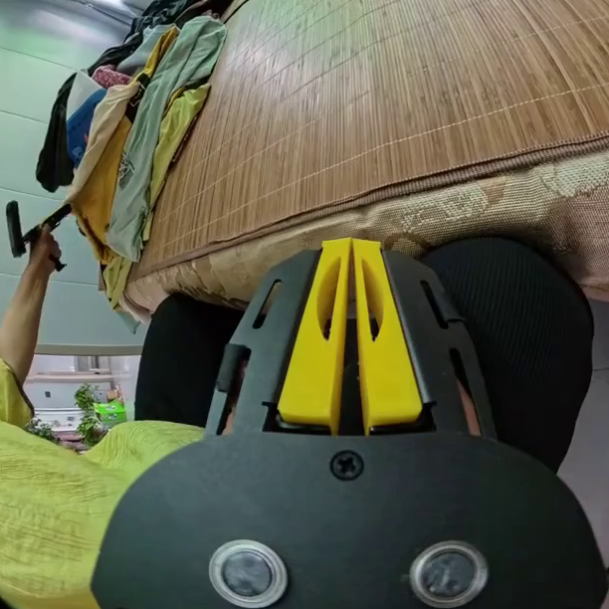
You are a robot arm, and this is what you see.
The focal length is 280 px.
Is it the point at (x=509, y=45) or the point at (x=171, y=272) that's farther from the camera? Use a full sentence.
Looking at the point at (x=509, y=45) and the point at (x=171, y=272), the one further back is the point at (x=171, y=272).
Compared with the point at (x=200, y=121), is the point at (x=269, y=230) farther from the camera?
No
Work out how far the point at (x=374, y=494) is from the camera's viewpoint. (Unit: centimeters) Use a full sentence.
The estimated depth of the point at (x=374, y=494) from the camera is 4.6 cm.
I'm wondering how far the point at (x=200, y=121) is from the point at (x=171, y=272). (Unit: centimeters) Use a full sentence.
The distance of the point at (x=171, y=272) from the point at (x=200, y=121) is about 31.8 cm.
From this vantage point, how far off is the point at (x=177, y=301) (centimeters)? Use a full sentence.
The camera sees the point at (x=177, y=301) at a depth of 54.9 cm.
